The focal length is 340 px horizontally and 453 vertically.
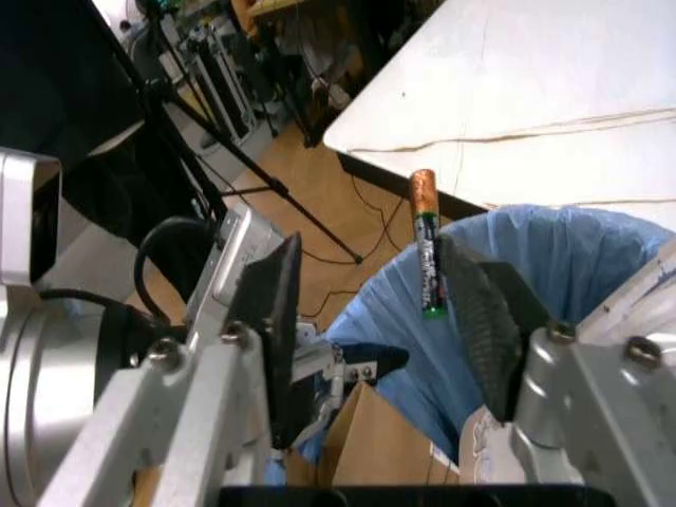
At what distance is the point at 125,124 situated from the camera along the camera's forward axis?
0.736m

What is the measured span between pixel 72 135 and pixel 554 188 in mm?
821

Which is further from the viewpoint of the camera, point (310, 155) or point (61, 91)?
point (310, 155)

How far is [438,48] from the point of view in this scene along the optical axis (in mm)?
468

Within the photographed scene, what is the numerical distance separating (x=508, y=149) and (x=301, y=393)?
243mm

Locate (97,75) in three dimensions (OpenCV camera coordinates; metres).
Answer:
(-0.479, -0.272, 0.692)

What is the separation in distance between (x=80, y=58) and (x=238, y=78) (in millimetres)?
2070

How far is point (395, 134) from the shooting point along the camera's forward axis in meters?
0.402

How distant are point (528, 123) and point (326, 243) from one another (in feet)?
4.252

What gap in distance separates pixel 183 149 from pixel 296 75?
1292 millimetres

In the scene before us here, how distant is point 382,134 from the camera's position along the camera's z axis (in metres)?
0.415

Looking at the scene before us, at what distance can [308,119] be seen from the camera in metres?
2.116

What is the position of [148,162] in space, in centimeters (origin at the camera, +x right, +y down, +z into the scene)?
(-42.5, -15.8, 78.5)

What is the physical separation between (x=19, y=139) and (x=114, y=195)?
16.8 centimetres

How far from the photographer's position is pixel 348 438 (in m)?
0.183

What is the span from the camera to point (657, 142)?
0.767ft

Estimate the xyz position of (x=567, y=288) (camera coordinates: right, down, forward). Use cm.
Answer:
(11.7, 1.3, 16.9)

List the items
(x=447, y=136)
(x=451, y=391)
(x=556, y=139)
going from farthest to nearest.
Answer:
(x=447, y=136), (x=556, y=139), (x=451, y=391)

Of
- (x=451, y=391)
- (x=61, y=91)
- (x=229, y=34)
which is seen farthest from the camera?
(x=229, y=34)

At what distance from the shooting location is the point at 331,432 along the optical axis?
19.0 centimetres

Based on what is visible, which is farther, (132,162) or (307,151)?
(307,151)

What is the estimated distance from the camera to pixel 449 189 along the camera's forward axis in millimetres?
310

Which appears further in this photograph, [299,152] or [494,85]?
[299,152]
